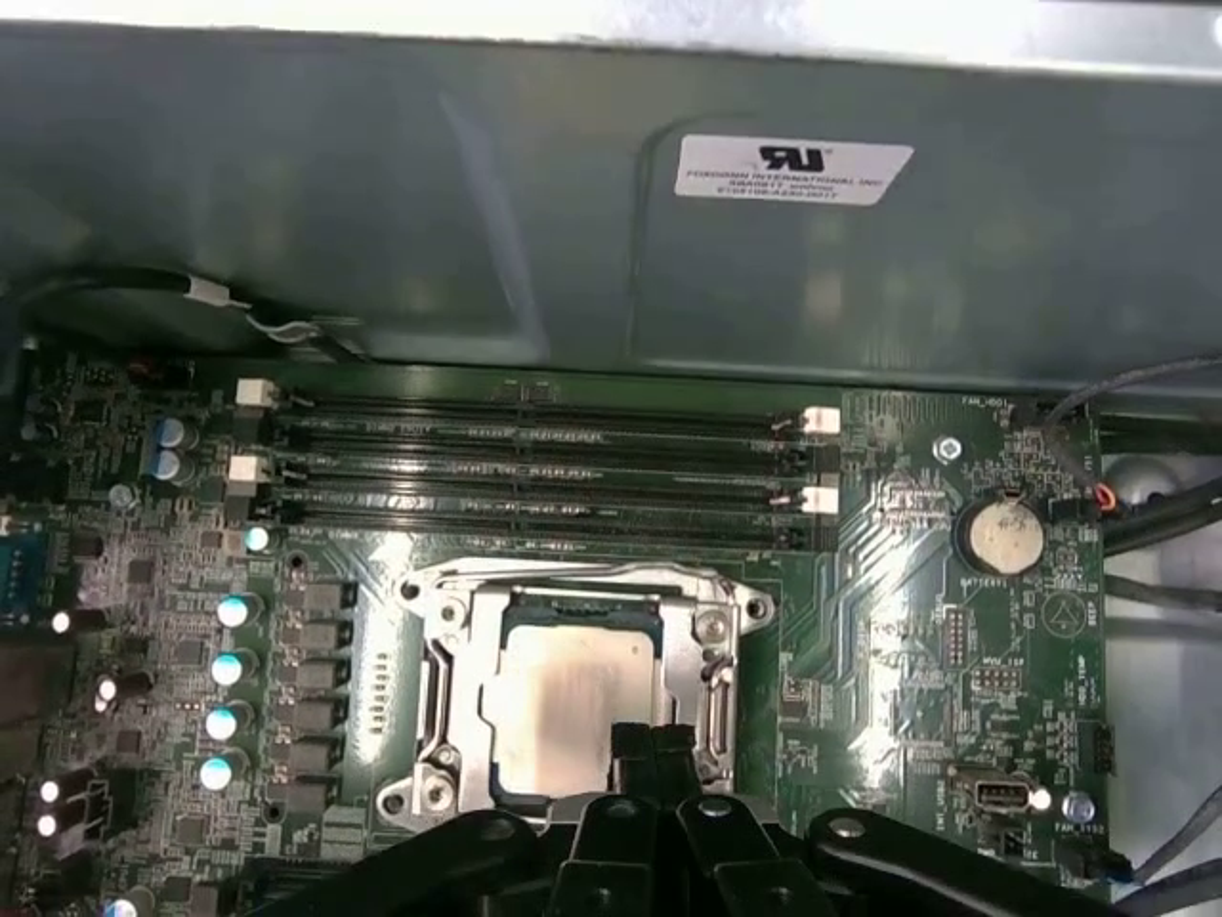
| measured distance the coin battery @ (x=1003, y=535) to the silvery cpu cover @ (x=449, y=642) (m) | 0.15 |
